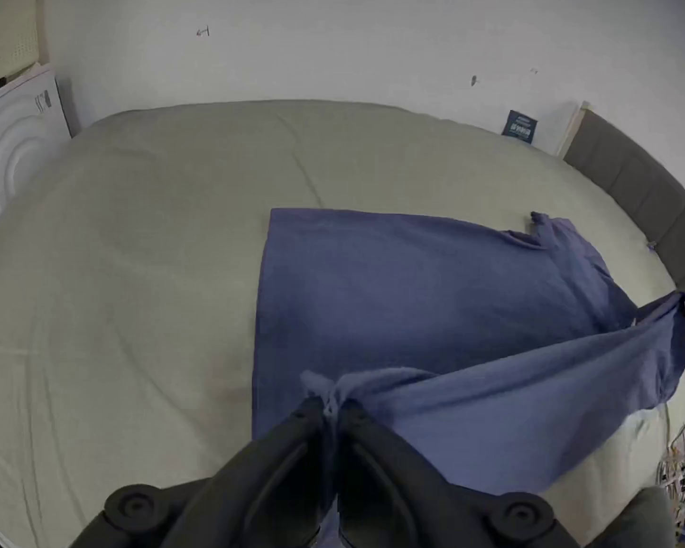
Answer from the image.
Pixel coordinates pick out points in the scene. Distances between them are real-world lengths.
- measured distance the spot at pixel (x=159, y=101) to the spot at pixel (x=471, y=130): 1.157 m
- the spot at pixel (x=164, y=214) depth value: 0.315 m
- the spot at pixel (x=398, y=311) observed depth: 0.266 m
